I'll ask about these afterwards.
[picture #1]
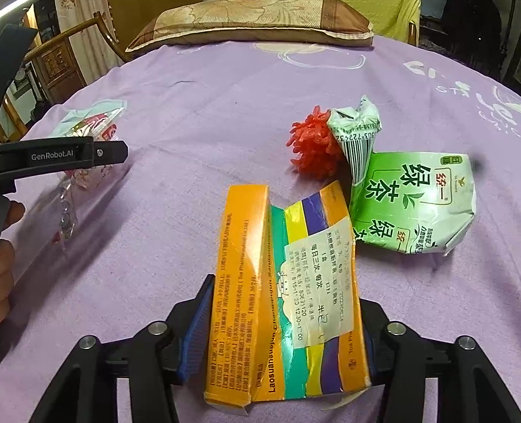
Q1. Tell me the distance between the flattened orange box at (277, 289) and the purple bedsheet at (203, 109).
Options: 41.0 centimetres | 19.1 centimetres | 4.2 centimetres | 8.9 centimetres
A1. 19.1 centimetres

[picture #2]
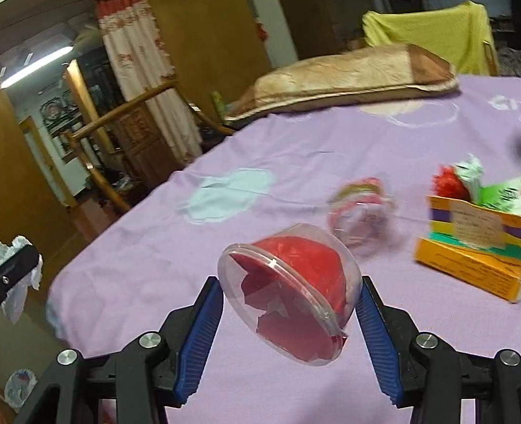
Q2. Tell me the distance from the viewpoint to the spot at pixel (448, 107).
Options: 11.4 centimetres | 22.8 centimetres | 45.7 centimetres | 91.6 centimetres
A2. 45.7 centimetres

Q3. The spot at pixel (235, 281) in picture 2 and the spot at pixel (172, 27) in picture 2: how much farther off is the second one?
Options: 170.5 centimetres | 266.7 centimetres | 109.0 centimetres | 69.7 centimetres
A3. 170.5 centimetres

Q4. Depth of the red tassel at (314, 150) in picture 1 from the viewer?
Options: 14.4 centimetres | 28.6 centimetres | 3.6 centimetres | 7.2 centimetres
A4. 14.4 centimetres

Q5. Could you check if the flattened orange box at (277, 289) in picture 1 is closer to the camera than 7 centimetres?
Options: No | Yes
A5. No

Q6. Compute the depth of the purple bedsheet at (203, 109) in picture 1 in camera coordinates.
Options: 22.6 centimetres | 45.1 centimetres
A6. 22.6 centimetres

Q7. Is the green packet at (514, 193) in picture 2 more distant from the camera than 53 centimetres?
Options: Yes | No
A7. No

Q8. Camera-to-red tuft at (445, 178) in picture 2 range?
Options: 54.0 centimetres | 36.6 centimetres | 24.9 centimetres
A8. 24.9 centimetres

